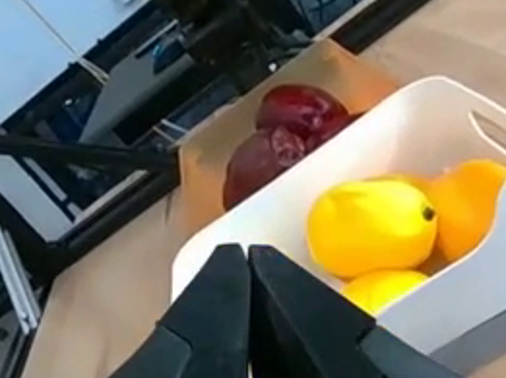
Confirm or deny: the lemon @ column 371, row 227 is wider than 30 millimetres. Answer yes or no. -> Yes.
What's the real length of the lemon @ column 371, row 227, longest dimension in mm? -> Roughly 63 millimetres.
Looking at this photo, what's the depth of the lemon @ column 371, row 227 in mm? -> Roughly 299 millimetres.
